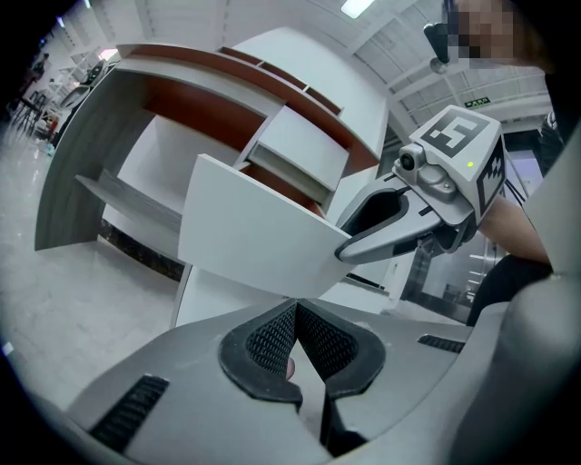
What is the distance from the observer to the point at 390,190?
129 millimetres

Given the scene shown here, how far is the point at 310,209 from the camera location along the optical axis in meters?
0.34

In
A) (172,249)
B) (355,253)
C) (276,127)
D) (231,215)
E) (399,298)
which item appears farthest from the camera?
(399,298)

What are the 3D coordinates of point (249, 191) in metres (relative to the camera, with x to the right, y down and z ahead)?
(-0.034, -0.030, 0.100)

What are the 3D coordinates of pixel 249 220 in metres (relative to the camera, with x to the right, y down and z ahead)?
(-0.036, -0.008, 0.107)

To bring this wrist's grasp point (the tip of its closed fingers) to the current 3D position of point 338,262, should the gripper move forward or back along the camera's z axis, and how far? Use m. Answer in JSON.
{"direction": "forward", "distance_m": 0.038}

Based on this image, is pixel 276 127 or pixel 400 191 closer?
pixel 400 191

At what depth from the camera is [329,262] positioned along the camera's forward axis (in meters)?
0.14

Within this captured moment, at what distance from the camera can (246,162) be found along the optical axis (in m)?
0.25

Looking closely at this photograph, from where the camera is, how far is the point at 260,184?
10.3cm

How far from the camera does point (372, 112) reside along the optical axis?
0.96m

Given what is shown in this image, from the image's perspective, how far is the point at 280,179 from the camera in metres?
0.30

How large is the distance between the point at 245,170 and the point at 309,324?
25.5 cm

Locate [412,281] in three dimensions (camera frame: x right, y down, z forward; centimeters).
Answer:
(137.8, 59.8, 125.7)

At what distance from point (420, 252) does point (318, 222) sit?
1.91m

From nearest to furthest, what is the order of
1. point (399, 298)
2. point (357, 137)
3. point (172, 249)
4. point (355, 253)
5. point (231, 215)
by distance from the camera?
point (231, 215)
point (355, 253)
point (357, 137)
point (172, 249)
point (399, 298)

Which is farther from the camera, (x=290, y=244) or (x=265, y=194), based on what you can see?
(x=290, y=244)

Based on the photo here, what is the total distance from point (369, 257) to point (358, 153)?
341mm

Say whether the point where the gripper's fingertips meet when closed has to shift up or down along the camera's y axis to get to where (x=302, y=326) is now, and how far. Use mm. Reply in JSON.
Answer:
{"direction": "down", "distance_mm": 21}

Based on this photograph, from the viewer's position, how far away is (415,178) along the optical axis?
0.349ft

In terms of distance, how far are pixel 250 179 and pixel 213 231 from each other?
5.1 cm

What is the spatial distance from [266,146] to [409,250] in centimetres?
28.3

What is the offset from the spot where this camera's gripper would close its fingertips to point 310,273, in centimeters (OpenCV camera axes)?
(0.9, -0.6, 3.6)

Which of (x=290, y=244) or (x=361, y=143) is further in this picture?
(x=361, y=143)

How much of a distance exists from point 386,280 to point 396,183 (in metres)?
1.61

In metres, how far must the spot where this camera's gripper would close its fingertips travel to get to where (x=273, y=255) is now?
0.04

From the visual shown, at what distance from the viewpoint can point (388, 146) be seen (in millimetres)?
1885
